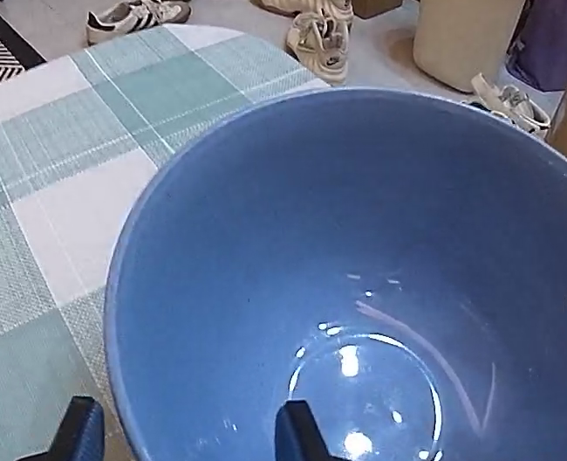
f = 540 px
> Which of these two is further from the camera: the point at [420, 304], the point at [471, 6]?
The point at [471, 6] is more distant.
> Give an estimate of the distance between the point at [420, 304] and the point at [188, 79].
That's roughly 250 millimeters.
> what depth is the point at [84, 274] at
The camera is 264 millimeters from the point at [84, 274].
